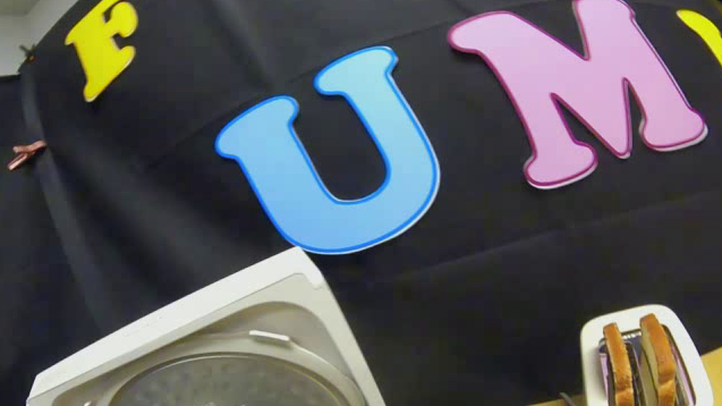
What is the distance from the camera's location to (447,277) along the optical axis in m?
0.51

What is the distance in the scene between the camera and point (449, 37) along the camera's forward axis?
0.47 metres

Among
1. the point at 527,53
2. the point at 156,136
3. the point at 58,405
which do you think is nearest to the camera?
the point at 58,405

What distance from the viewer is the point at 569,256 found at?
46.5 centimetres

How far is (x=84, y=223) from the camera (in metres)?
0.52

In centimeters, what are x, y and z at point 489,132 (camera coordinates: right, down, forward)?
(17.7, -11.8, 47.7)

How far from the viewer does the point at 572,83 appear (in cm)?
43.7

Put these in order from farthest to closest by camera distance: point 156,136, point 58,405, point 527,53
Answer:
point 156,136 > point 527,53 > point 58,405

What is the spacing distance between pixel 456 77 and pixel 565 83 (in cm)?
16.3

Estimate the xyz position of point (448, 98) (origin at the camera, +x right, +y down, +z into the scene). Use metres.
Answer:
(0.124, -0.171, 0.484)

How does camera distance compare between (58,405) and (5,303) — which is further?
(5,303)

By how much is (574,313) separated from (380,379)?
340 millimetres

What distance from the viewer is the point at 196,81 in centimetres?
50.4

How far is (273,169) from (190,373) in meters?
0.39

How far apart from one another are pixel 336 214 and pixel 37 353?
735 mm

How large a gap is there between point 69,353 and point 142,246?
13.09 inches

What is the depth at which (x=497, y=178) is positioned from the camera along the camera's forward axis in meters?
0.48

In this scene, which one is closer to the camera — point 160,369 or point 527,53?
point 160,369

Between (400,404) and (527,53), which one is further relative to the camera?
(400,404)

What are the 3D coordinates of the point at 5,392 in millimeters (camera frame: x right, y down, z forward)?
(-846, 452, 424)

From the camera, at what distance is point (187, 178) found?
525 millimetres

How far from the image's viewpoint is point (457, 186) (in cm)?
49.5

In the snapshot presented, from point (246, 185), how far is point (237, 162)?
0.138 feet
